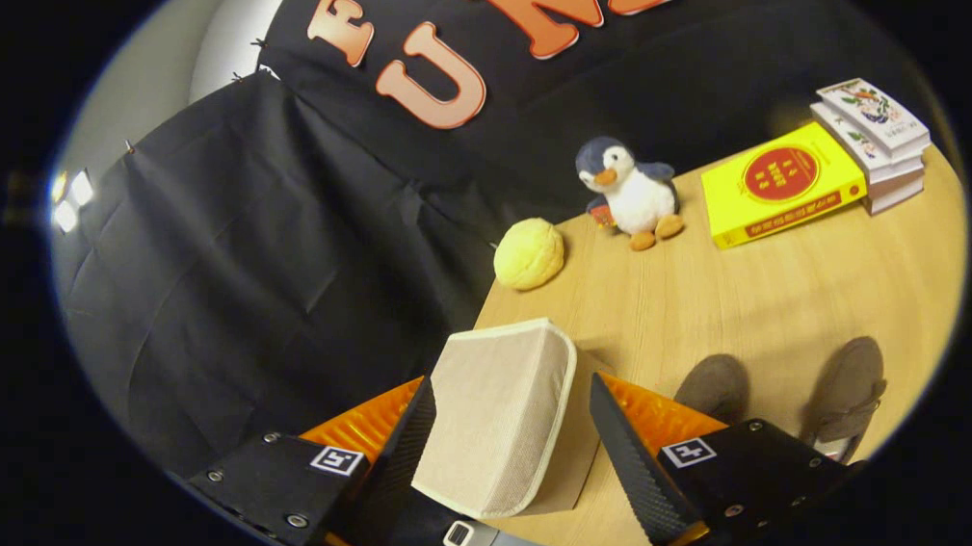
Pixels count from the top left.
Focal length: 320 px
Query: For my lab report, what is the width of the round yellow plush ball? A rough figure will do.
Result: 15 centimetres
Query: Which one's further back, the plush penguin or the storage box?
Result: the plush penguin
